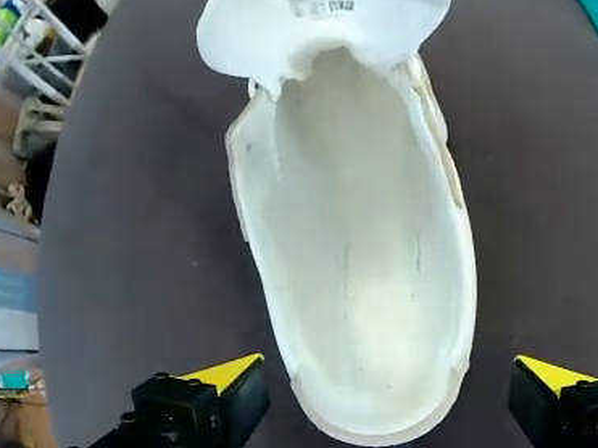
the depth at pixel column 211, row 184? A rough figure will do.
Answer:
around 0.26 meters
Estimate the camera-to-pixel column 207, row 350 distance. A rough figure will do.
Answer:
around 0.23 meters
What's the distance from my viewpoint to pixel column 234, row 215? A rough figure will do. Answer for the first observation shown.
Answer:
around 0.25 meters
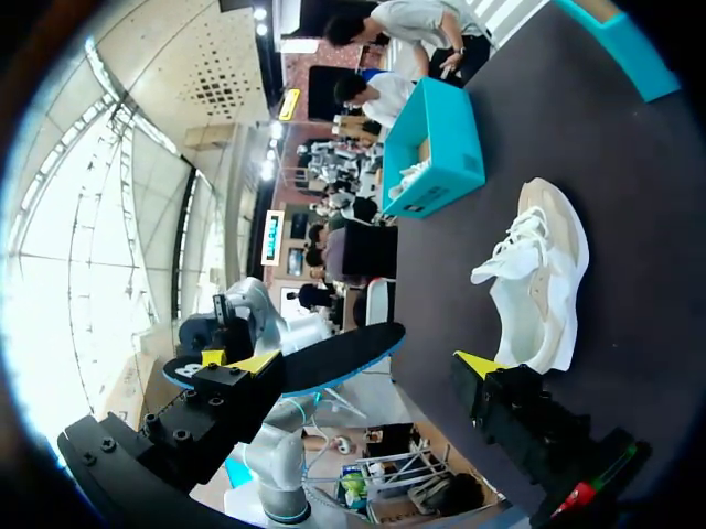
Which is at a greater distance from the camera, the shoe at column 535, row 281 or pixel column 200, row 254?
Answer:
pixel column 200, row 254
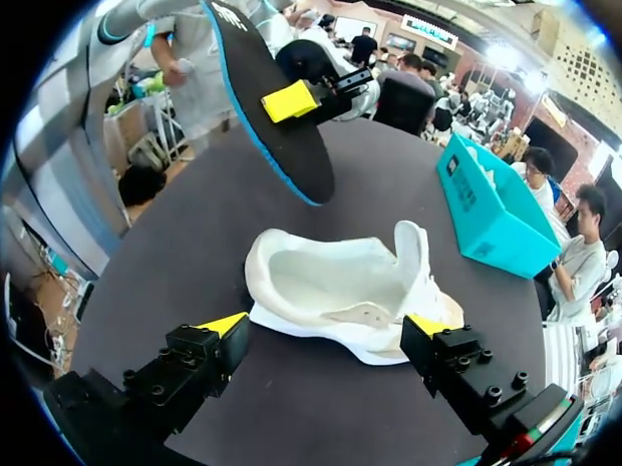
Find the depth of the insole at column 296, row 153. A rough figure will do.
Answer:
around 0.15 meters
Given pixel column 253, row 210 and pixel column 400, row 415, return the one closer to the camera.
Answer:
pixel column 400, row 415
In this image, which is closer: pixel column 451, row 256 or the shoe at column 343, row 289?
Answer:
the shoe at column 343, row 289
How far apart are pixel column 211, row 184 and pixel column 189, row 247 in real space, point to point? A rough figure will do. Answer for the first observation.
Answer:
around 0.05 meters
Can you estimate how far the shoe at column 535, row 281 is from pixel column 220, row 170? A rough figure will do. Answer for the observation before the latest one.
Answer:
around 7.01 meters
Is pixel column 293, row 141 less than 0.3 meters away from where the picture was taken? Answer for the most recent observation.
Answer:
yep
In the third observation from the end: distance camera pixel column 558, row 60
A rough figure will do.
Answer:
around 0.20 meters
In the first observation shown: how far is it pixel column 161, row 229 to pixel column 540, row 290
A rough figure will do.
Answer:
around 0.28 meters
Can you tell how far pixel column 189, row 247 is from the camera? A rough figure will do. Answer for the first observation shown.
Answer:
around 0.25 meters
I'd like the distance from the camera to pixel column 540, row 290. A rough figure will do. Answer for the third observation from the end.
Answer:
around 0.17 meters
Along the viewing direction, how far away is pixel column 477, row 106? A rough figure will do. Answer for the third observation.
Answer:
around 2.95 meters
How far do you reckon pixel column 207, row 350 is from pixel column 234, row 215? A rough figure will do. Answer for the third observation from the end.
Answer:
around 0.10 meters
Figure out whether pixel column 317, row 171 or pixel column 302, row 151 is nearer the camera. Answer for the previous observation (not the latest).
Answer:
pixel column 302, row 151
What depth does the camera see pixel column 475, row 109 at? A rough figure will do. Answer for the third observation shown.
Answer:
around 3.05 meters
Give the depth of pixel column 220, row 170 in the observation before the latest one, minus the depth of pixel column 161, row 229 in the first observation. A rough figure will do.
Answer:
4.74 meters
